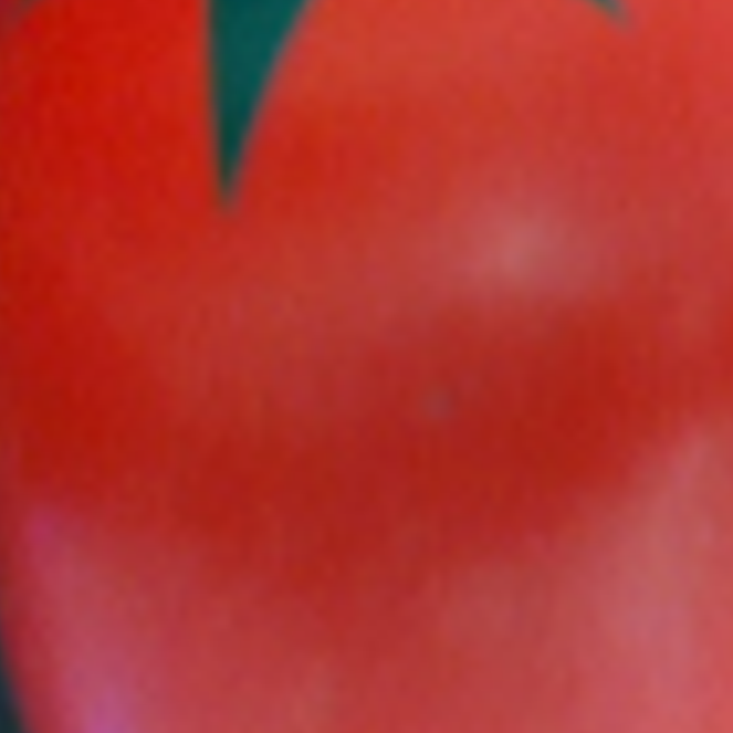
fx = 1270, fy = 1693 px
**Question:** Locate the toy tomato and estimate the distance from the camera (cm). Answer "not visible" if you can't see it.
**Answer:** (413,340), 5.7 cm

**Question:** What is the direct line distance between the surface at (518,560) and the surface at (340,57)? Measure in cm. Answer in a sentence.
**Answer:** They're about 1.9 cm apart.

